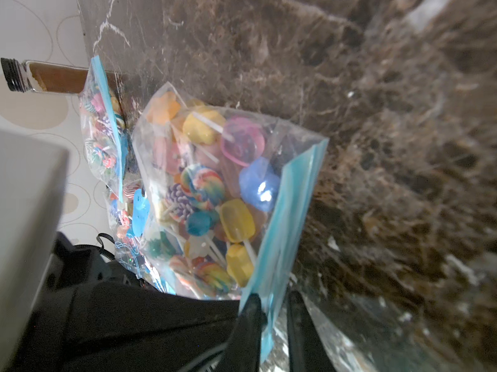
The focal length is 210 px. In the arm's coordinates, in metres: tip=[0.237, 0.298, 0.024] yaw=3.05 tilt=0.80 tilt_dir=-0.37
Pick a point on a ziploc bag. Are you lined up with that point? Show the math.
Ziploc bag: at (101, 120)
Spot straight below the gripper: (274, 303)
Gap right in the picture ~ -0.306 m
Gap up in the picture ~ 0.076 m
Picture right, in the arm's axes = (cos(yaw), sin(yaw)) = (cos(3.05), sin(3.05)) = (-0.996, 0.091)
Picture up, in the arm's axes = (-sin(yaw), cos(yaw)) = (-0.091, -0.996)
Move = gap right * picture right + gap up * picture up = -0.306 * (-0.996, 0.091) + 0.076 * (-0.091, -0.996) = (0.298, -0.104) m
Target = tip + move = (0.237, 0.298) + (0.298, -0.104) = (0.535, 0.194) m
Length of the move = sqrt(0.298**2 + (-0.104)**2) = 0.316 m
Lined up (within 0.02 m)? 0.316 >= 0.02, so no
